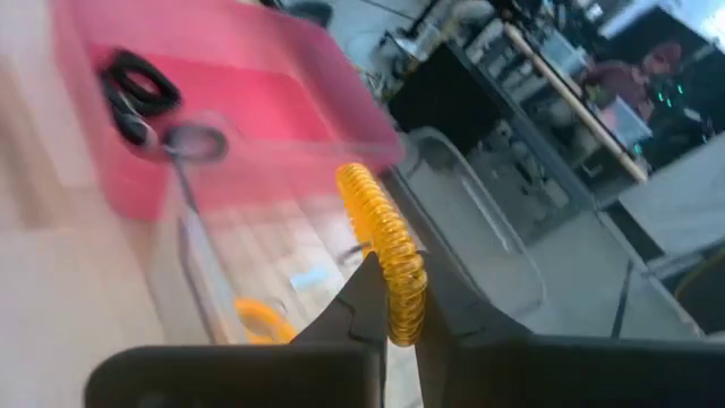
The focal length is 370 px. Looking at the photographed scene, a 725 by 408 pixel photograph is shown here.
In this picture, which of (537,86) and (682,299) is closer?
(537,86)

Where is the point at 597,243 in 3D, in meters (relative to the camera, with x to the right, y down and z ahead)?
(2.270, 0.350, 3.476)

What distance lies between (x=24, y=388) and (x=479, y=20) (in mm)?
3377

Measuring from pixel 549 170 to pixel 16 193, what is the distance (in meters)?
2.624

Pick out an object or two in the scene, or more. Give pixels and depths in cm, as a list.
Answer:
- orange spring keychain [385, 252]: 9.4 cm

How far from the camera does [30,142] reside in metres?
0.225

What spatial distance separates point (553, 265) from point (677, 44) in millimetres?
1977

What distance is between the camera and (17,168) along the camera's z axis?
0.213 m

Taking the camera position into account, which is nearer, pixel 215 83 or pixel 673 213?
pixel 215 83

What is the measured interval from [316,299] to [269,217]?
77 millimetres

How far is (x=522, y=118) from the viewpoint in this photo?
2.422 m

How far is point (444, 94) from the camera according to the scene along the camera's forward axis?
221.3 cm

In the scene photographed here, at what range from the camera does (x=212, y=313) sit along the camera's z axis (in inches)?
5.87

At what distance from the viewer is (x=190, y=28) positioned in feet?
1.089

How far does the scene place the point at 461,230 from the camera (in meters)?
0.366

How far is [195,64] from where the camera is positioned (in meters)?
0.355

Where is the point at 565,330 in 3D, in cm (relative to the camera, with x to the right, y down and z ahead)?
(130.9, 78.6, 231.2)

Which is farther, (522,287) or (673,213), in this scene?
(673,213)
